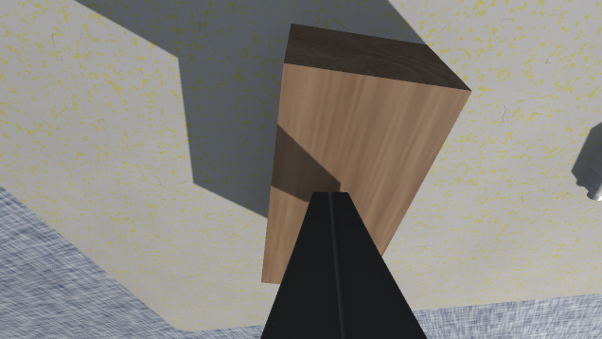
**Question:** The block seen at (355, 131) vs the spot at pixel (238, 228): is the first one farther from the camera?
**Answer:** No.

**Question:** distance between the block seen at (355, 131) and the spot at pixel (238, 228)?
**Answer:** 125 millimeters.

**Question:** Depth estimate for the spot at pixel (22, 176), please.
**Answer:** 167 millimeters.

**Question:** What's the camera's distance to the spot at pixel (479, 56)?
**Answer:** 119 millimeters.

**Question:** The spot at pixel (82, 112) to the spot at pixel (541, 86), how far?
**Answer:** 207 millimeters.

**Question:** How far away from the viewer does the spot at pixel (541, 86) sit?
**Answer:** 127 millimeters.

**Question:** Tell me the distance between the camera and the spot at pixel (238, 58).
**Answer:** 122 millimeters.

**Question:** Which of these two is further from the camera: the spot at pixel (82, 112), the spot at pixel (218, 0)?
**Answer:** The spot at pixel (82, 112).

